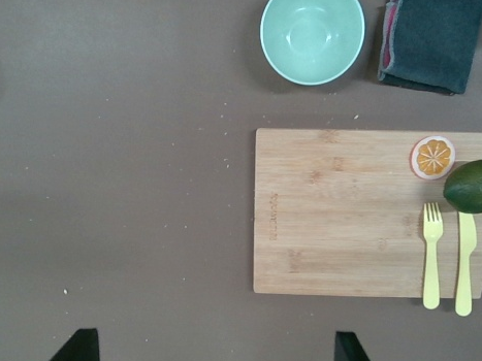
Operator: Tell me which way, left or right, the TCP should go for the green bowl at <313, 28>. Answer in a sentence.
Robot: The lateral correction needed for the green bowl at <313, 28> is to the right.
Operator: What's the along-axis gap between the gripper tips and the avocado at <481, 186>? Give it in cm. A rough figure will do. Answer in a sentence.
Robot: The approach-axis offset between the TCP and the avocado at <481, 186> is 31 cm.
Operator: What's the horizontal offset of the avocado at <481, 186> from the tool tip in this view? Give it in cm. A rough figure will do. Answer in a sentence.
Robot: Measured left/right from the fingertips, the avocado at <481, 186> sits 29 cm right.
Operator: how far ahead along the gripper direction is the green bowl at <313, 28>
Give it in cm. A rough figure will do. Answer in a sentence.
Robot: The fingertips would draw even with the green bowl at <313, 28> after a forward move of 36 cm.
